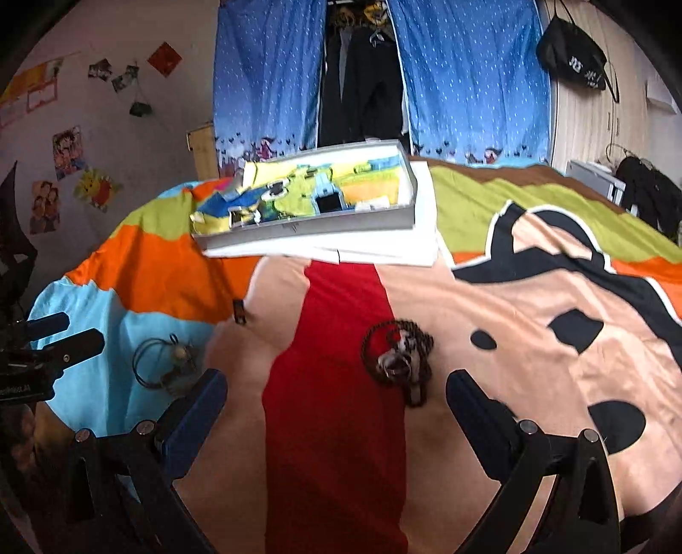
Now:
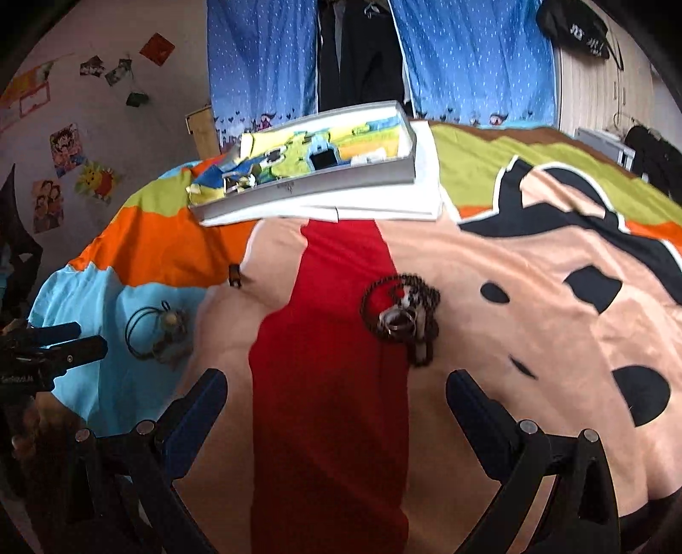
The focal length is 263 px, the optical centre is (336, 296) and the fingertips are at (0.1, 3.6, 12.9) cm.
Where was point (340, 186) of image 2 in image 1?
[342, 228]
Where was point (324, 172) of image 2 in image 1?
[328, 216]
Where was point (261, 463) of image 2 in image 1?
[273, 493]
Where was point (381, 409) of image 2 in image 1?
[381, 445]
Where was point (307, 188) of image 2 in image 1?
[311, 229]
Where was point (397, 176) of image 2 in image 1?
[398, 222]
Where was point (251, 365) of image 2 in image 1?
[263, 405]
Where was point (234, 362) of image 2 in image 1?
[245, 400]
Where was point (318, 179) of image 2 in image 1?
[322, 221]
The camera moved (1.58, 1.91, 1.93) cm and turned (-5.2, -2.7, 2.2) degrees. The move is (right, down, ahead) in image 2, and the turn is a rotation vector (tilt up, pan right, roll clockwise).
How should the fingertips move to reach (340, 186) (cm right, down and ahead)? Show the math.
In image 1: (342, 228)
Lens distortion: too large to triangulate
Estimated depth: about 31.3 cm
Right of the camera: about 0.4 cm
Down from the camera: about -14.1 cm
From the fingertips = (right, down, depth) - fingertips = (0.4, -14.1, 31.3) - (0.1, 3.6, 12.9) = (0.3, -17.7, 18.4) cm
Between the fingers? no
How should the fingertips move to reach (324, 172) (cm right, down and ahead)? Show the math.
In image 1: (328, 216)
Lens distortion: too large to triangulate
Estimated depth: about 29.1 cm
Right of the camera: about -1.5 cm
Down from the camera: about -15.0 cm
From the fingertips = (right, down, depth) - fingertips = (-1.5, -15.0, 29.1) - (0.1, 3.6, 12.9) = (-1.6, -18.6, 16.2) cm
Between the fingers? no
